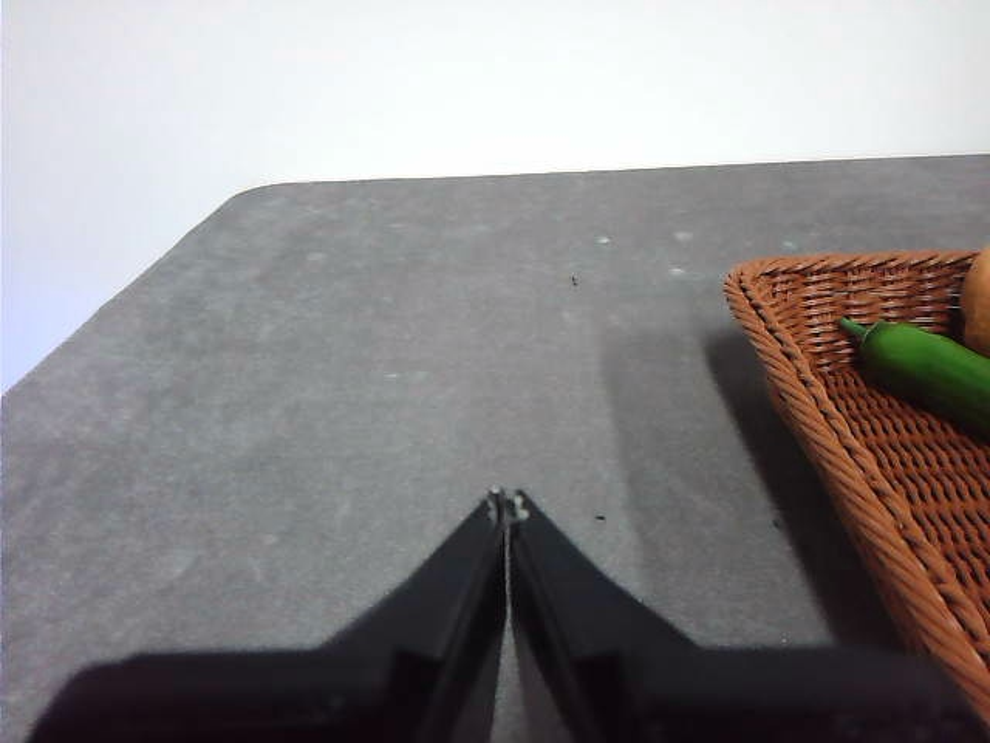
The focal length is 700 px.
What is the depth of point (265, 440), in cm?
35.9
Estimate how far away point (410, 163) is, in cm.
73.2
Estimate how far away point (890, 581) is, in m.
0.194
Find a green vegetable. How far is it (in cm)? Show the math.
Pixel: (928, 373)
Opposite edges: (905, 400), (939, 334)
Span in pixels = √((939 − 905)² + (400 − 334)²) = 74 px
Actual span ≈ 3.4 cm
Depth = focal length × actual span / span in pixels = 700 × 3.4 / 74 = 32.2 cm
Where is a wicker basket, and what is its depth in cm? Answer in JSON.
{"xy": [820, 389], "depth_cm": 26.8}
